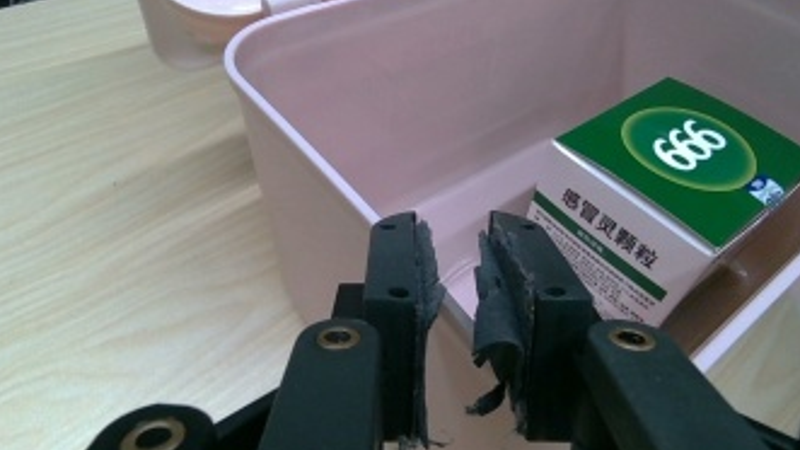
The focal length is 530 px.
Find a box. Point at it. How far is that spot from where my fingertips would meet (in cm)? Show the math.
Where the fingertips would meet: at (453, 267), depth ≈ 11.4 cm
Box: at (673, 170), depth ≈ 20.7 cm
Ahead = object depth - fingertip depth = 20.7 - 11.4 = 9.3 cm
Right of the fingertips ≈ 9.5 cm
Down from the fingertips ≈ -3.2 cm
Straight-line distance = √(ahead² + right² + down²) = √(9.3² + 9.5² + (-3.2)²) = 13.7 cm
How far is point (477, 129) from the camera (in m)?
0.281
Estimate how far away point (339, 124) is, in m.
0.220
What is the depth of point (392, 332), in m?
0.078
